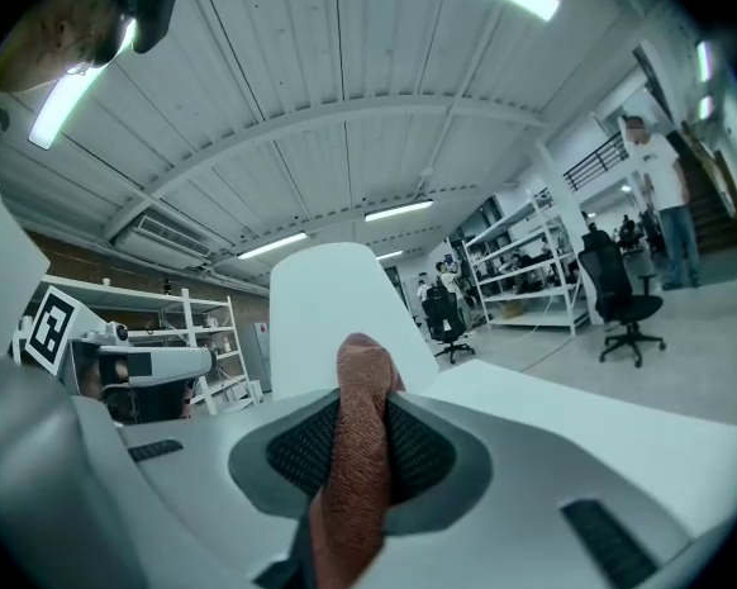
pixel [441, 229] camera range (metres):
4.9
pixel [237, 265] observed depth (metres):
3.8
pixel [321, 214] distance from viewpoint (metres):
3.1
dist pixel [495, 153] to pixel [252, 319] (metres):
6.3
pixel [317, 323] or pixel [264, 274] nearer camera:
pixel [317, 323]
